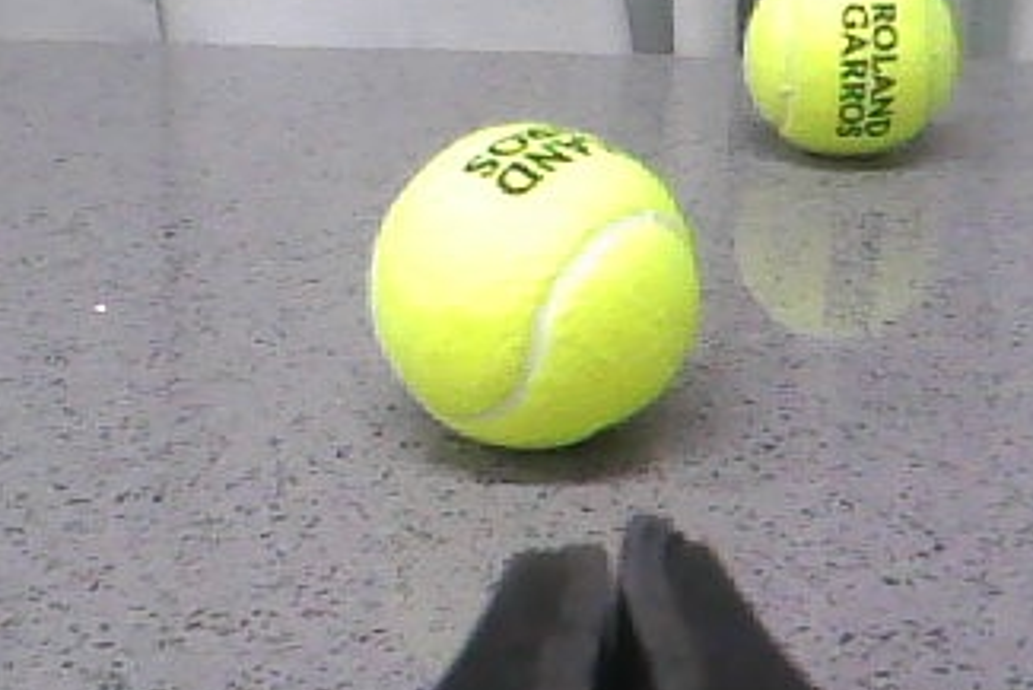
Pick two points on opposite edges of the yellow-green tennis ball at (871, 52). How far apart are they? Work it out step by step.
True size ≈ 6.9 cm
Edge pixels: (745, 52), (958, 52)
Size in the image = 958 − 745 = 213 px
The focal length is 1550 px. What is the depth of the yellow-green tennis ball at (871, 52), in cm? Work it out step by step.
Distance = focal length × true size / size in the image = 1550 × 6.9 / 213 = 50.2 cm
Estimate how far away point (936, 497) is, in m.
0.317
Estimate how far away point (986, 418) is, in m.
0.349
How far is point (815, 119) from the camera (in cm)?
50.1
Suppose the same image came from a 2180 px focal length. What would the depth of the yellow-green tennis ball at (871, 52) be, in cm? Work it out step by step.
Distance = focal length × true size / size in the image = 2180 × 6.9 / 213 = 70.6 cm
